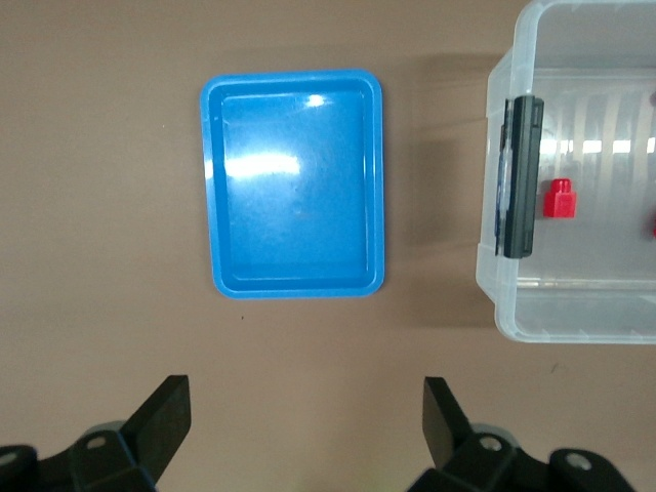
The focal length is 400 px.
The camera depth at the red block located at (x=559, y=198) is 57.2 cm.
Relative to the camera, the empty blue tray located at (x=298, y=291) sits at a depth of 61.8 cm.
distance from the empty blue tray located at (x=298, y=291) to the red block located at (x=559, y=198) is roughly 40.8 cm
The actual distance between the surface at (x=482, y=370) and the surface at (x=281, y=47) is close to 60.2 cm.
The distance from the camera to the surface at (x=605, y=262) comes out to 62.1 cm.
